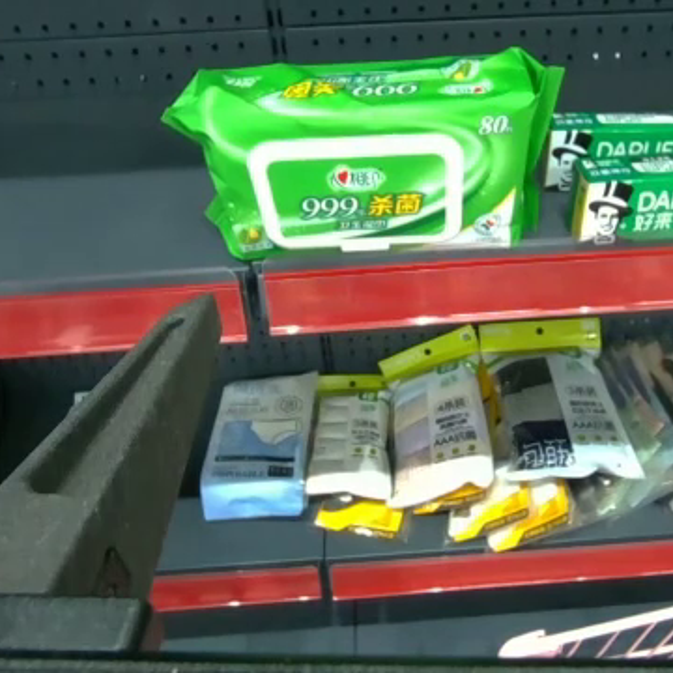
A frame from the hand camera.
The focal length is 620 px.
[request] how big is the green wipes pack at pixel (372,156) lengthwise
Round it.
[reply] Around 18 cm.
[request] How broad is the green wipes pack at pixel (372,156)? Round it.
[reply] Around 11 cm.
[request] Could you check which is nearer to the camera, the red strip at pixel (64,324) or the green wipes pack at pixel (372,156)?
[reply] The green wipes pack.
